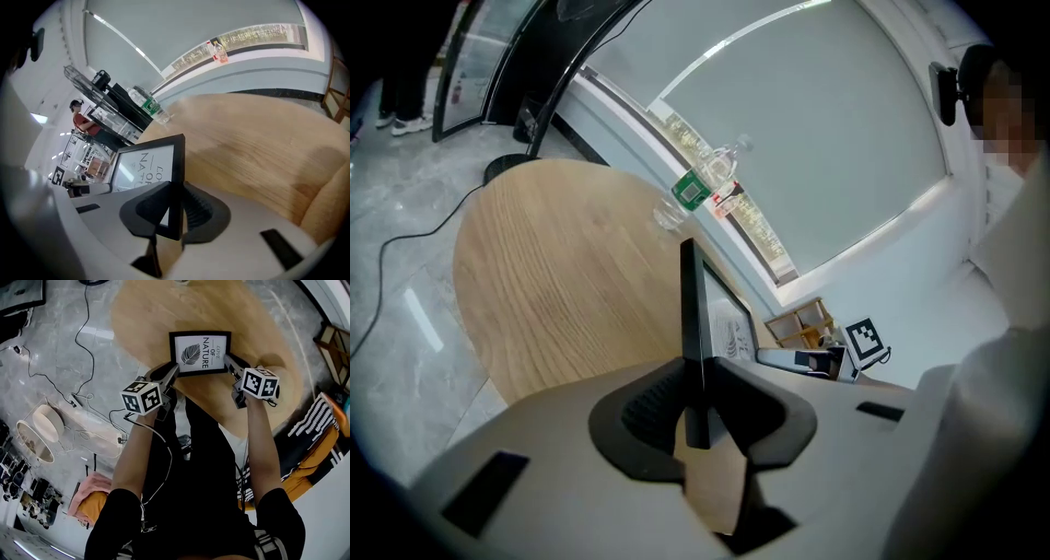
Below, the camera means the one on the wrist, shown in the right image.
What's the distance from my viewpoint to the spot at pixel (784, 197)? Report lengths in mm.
The camera is 1077 mm from the spot at pixel (784, 197).
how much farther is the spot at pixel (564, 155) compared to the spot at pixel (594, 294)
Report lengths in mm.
637 mm, approximately.
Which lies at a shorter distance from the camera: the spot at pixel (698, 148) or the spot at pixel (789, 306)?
Looks like the spot at pixel (698, 148).
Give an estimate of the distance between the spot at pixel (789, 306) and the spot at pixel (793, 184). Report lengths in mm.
Somewhere around 1027 mm.
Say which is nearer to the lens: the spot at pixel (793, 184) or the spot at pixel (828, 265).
The spot at pixel (793, 184) is closer to the camera.
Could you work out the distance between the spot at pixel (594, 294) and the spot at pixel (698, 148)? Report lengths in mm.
About 1372 mm.
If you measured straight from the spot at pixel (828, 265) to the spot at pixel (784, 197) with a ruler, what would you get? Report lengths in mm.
Best guess: 793 mm.
